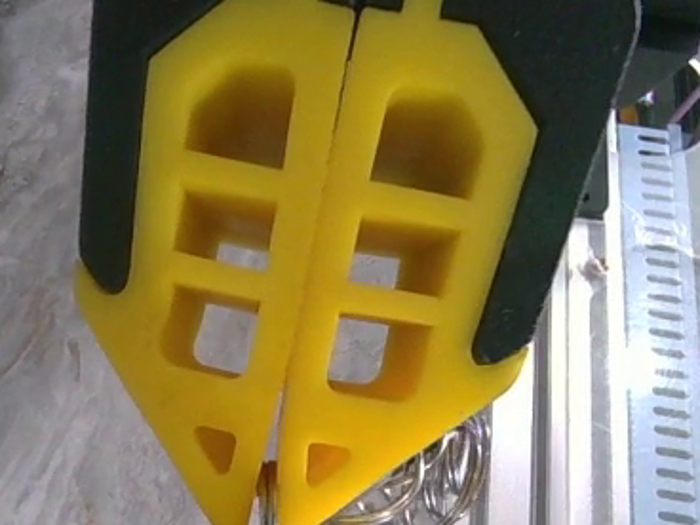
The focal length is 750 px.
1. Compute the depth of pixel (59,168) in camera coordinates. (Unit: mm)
425 mm
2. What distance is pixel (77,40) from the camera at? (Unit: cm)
47.1 cm
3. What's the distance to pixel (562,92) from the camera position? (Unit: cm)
7.6 cm
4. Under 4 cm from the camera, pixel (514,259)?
no
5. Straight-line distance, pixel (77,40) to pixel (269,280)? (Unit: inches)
17.7 in
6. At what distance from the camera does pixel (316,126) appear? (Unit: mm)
76 mm
